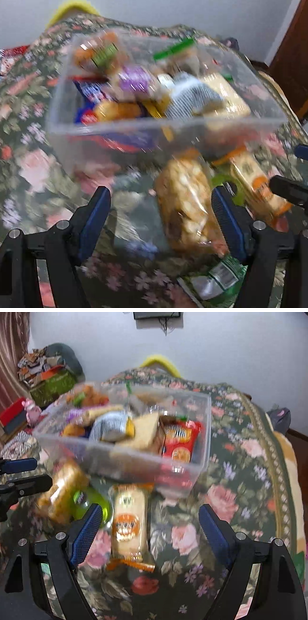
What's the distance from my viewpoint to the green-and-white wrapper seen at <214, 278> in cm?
roughly 11.6 cm

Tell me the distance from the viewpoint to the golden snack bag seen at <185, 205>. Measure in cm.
roughly 12.5 cm

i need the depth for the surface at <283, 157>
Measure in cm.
roughly 23.4 cm

